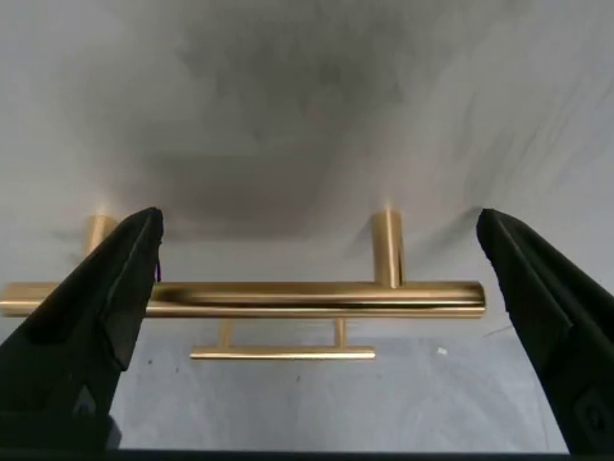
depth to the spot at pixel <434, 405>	53.6 centimeters
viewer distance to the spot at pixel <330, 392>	53.5 centimeters
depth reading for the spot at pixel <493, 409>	53.8 centimeters
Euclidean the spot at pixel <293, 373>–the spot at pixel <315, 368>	2.9 centimeters
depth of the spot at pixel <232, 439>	50.9 centimeters
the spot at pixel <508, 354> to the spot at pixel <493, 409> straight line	7.5 centimeters
